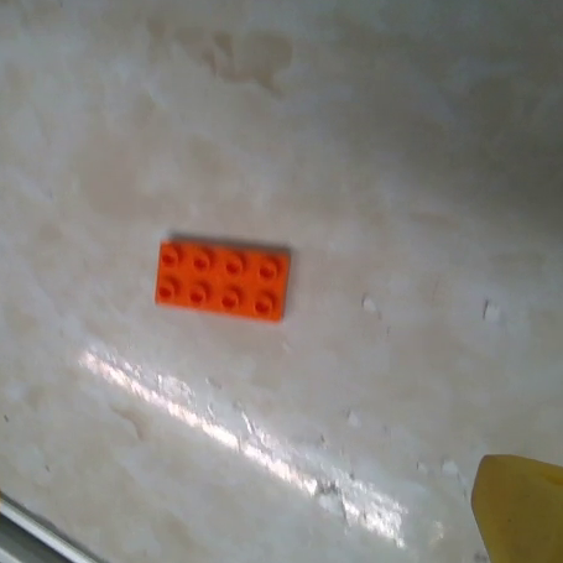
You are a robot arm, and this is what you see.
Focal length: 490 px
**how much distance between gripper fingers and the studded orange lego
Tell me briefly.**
The distance separating the studded orange lego from the fingertips is 5.8 inches.

